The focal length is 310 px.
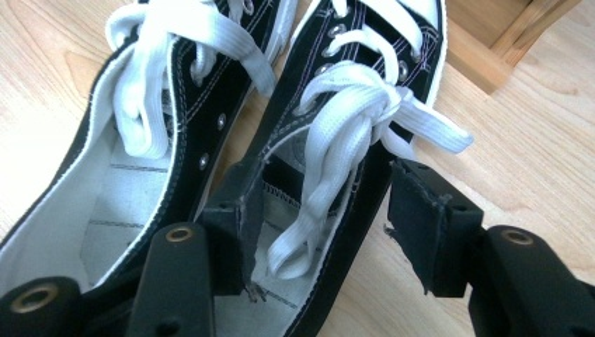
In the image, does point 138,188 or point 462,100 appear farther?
point 462,100

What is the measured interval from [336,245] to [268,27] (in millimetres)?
123

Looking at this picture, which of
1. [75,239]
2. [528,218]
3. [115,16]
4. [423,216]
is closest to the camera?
[423,216]

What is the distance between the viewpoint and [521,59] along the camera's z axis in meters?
0.217

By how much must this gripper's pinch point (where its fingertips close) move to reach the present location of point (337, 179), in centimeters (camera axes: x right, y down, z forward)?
(0.7, -0.2, 0.9)

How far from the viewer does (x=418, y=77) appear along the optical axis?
0.538ft

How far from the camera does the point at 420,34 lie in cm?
15.5

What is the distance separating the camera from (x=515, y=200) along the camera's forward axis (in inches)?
7.46

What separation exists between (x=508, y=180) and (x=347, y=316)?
0.434ft

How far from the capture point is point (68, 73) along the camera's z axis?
193 mm

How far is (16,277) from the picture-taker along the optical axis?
0.110 meters

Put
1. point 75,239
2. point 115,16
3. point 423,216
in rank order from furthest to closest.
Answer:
point 75,239 → point 115,16 → point 423,216

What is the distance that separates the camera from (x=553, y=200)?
0.191 m

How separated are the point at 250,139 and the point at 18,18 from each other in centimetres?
17.5

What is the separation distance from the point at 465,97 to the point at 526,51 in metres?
0.057

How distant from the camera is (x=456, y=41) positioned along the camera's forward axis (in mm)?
205

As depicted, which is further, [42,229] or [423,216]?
[42,229]

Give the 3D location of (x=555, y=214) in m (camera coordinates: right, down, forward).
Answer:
(0.161, 0.029, 0.189)

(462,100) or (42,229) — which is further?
(462,100)

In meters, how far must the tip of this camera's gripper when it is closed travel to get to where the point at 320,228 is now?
0.030

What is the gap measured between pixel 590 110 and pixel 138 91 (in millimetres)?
282

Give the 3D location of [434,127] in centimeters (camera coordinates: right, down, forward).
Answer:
(6.2, -1.8, 13.7)

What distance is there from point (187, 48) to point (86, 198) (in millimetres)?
104

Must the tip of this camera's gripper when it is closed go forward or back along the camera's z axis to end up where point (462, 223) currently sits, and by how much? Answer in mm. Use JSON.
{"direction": "back", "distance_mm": 41}

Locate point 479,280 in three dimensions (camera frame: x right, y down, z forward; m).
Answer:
(0.042, 0.026, 0.069)

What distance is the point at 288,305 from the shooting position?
0.158m

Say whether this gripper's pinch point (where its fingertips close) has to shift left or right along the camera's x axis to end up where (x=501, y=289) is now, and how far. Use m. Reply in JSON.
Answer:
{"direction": "right", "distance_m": 0.030}
